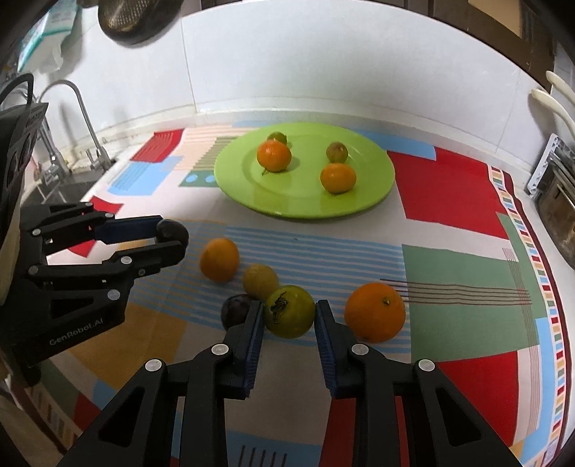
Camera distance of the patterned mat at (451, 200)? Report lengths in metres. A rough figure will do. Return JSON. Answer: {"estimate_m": 0.24}
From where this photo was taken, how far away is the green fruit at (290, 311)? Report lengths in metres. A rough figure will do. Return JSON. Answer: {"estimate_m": 0.11}
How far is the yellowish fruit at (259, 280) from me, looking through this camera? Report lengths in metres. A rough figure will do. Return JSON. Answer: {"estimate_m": 0.15}
